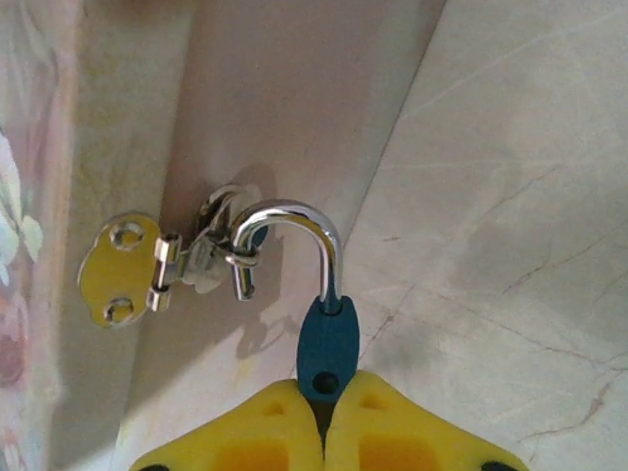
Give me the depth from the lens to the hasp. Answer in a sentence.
Relative to the camera, the hasp sits at a depth of 8.6 cm.
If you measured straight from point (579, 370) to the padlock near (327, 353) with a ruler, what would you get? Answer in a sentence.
Between point (579, 370) and the padlock near (327, 353), the distance is 6.1 cm.
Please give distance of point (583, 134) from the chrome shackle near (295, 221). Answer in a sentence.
From point (583, 134) to the chrome shackle near (295, 221) it is 6.3 cm.
